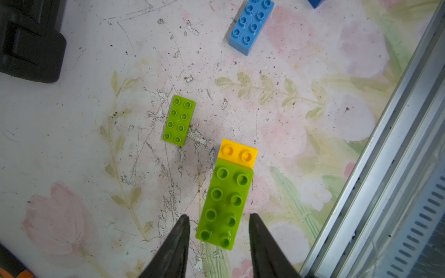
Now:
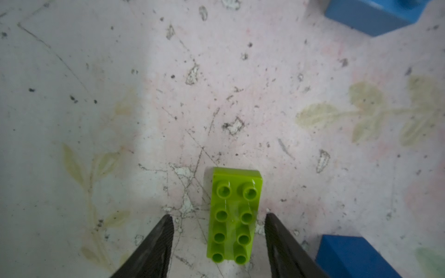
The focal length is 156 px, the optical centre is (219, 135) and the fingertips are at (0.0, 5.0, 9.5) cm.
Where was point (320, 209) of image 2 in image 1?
[222, 129]
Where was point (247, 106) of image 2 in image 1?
[195, 71]
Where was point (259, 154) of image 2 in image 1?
[197, 94]
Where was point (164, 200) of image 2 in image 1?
[150, 107]
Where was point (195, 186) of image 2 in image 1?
[166, 103]
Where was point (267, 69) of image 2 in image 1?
[205, 58]
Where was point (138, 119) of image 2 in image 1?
[150, 67]
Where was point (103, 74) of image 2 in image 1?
[142, 46]
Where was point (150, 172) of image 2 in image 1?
[147, 92]
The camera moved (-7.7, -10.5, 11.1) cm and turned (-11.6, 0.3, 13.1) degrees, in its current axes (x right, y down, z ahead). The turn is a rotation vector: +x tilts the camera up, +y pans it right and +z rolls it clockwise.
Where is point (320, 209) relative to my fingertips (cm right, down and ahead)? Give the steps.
Match in image 1: (222, 129)
Lens distortion: small
With the camera's turn undone = (222, 129) rotated by (11.6, -0.3, -13.1) degrees = (216, 97)
Disparity in y = 97 − 209 = -112 px
Pixels from centre = 97 − 135 = -38 px
Depth = (focal length × move down − pixels from centre × move ahead) ÷ disparity = (156 × (-10.5) − (-38) × 11.1) ÷ (-112) = (-1638 − (-421.8)) ÷ (-112) = -1216.2 ÷ (-112) = 10.9 cm
Right of the camera ≈ 7.1 cm
Down from the camera ≈ 4.8 cm
Offset = (right, down, depth) − fingertips = (7.1, 4.8, 10.9) − (0.0, 5.0, 9.5) = (7.1, -0.2, 1.4) cm
Would closing now pinch that exact spot? no
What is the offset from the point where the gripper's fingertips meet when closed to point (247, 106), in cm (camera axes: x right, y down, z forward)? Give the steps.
Match in image 1: (195, 71)
Lens distortion: small
With the camera's turn undone = (195, 71) rotated by (11.6, -0.3, -13.1) degrees = (172, 39)
Disparity in x = 172 − 247 = -75 px
Pixels from centre = 172 − 219 = -47 px
Depth = (focal length × move right − pixels from centre × move ahead) ÷ disparity = (156 × (-7.7) − (-47) × 11.1) ÷ (-75) = (-1201.2 − (-521.7)) ÷ (-75) = -679.5 ÷ (-75) = 9.1 cm
Right of the camera = (x − centre x) × depth ÷ focal length = (247 − 219) × 9.1 ÷ 156 = 1.6 cm
Down from the camera = (y − centre y) × depth ÷ focal length = (106 − 135) × 9.1 ÷ 156 = -1.7 cm
Offset = (right, down, depth) − fingertips = (1.6, -1.7, 9.1) − (0.0, 5.0, 9.5) = (1.6, -6.7, -0.4) cm
Would closing now pinch that exact spot? no
